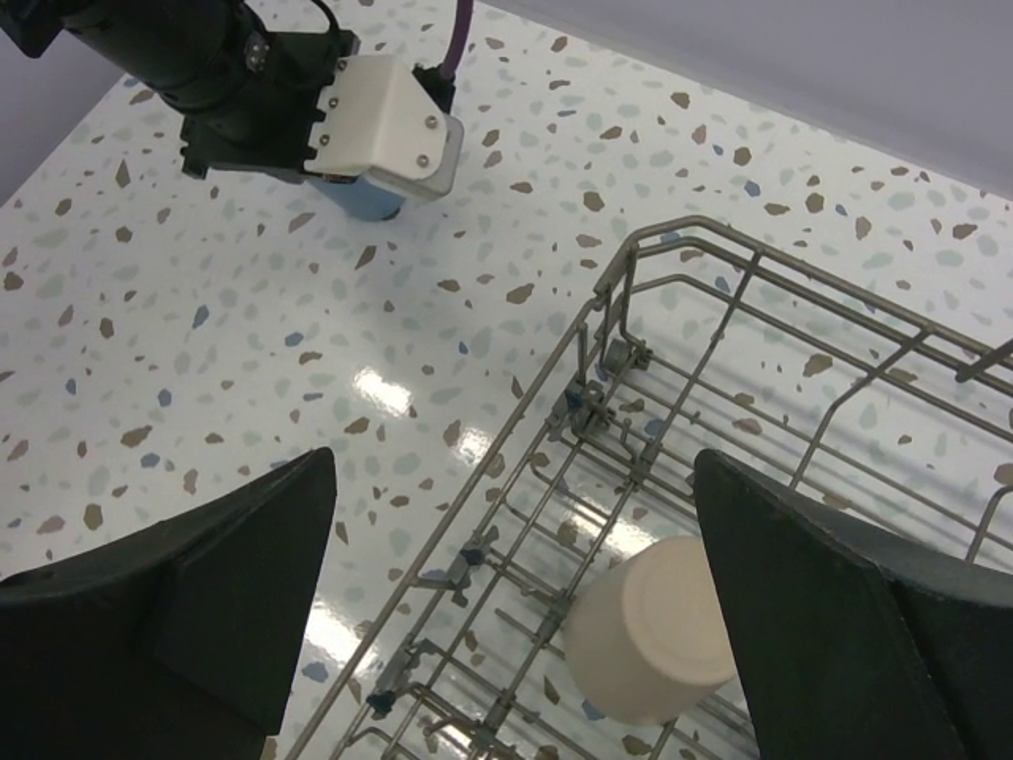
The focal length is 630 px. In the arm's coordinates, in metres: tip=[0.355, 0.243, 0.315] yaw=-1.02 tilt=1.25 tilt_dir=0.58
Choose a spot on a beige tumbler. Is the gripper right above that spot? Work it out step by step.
Beige tumbler: pixel (644, 637)
Spot straight below the gripper: (562, 574)
Error right in the image ≈ 0.040 m
Error up in the image ≈ -0.040 m
Image right, in the arm's axes = (cos(yaw), sin(yaw)) = (cos(-1.02), sin(-1.02)) = (0.523, -0.852)
Image up, in the arm's axes = (-sin(yaw), cos(yaw)) = (0.852, 0.523)
Move = error right × image right + error up × image up = 0.040 × (0.523, -0.852) + (-0.040) × (0.852, 0.523) = (-0.013, -0.055) m
New position = tip + move = (0.355, 0.243) + (-0.013, -0.055) = (0.342, 0.188) m
Distance to move = √((-0.013)² + (-0.055)²) = 0.057 m
Lined up (within 0.02 m)? 0.057 ≥ 0.02, so no
